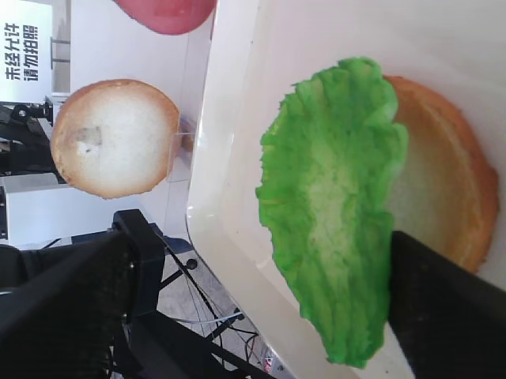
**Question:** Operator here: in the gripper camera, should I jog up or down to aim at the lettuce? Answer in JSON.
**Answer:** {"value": "up"}

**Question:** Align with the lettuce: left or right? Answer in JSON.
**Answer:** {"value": "right"}

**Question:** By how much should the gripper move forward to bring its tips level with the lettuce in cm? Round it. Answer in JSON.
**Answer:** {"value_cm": 1}

